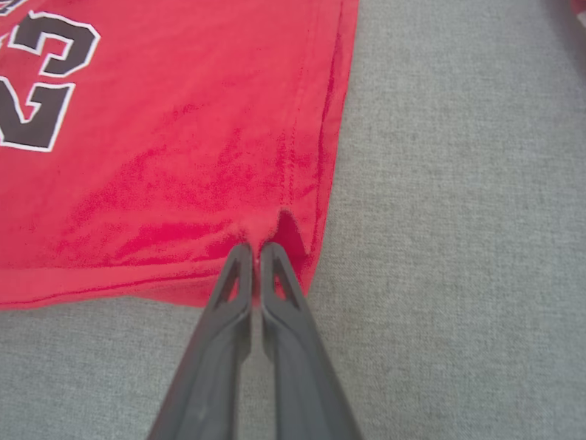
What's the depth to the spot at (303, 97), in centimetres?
Around 19.5 cm.
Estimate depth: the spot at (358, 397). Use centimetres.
Around 14.8 cm.
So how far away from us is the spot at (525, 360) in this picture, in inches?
Around 5.9 in.
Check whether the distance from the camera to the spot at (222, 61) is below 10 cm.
No.
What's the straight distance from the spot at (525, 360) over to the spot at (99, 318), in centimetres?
Around 18.7 cm.
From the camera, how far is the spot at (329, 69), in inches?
Around 7.8 in.
